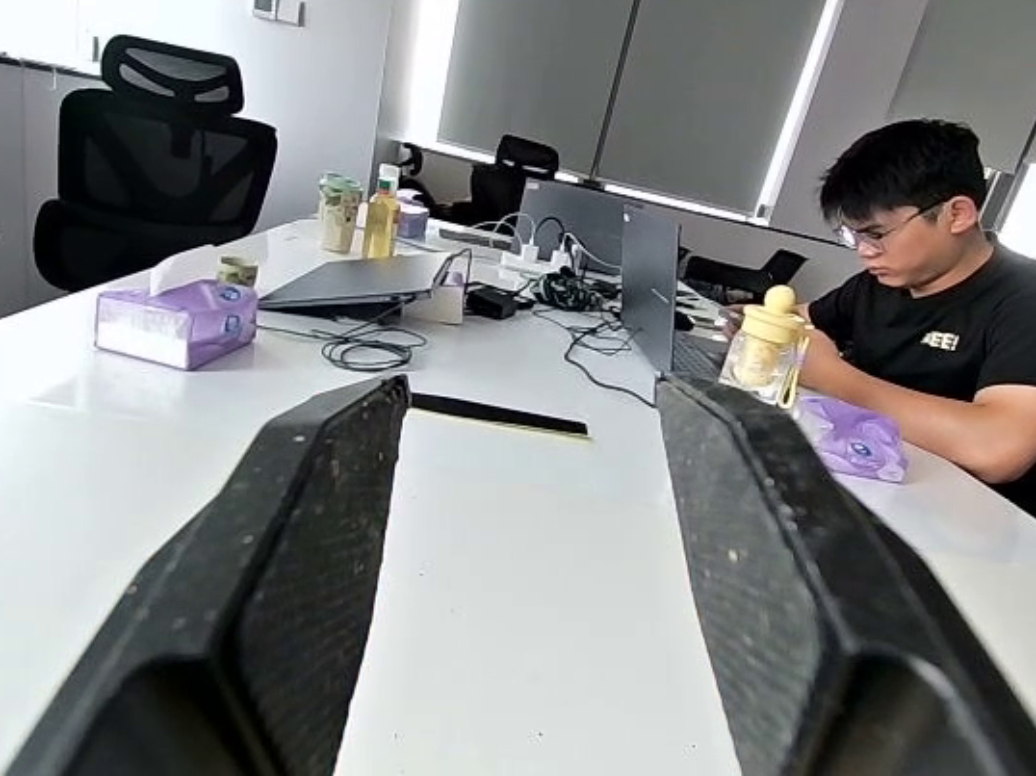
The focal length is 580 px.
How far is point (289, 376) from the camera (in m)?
0.60
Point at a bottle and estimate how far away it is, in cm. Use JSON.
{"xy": [773, 337], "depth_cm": 70.0}
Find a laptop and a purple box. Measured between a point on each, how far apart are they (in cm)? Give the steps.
Laptop: pixel (699, 361), depth ≈ 96.6 cm
Purple box: pixel (199, 322), depth ≈ 55.9 cm
Offset across the image ≈ 60.7 cm
Depth offset = 96.6 − 55.9 = 40.7 cm
Total distance = √(offset across the image² + depth offset²) = √(60.7² + 40.7²) = 73.1 cm
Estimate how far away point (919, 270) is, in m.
0.94
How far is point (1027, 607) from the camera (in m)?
0.49
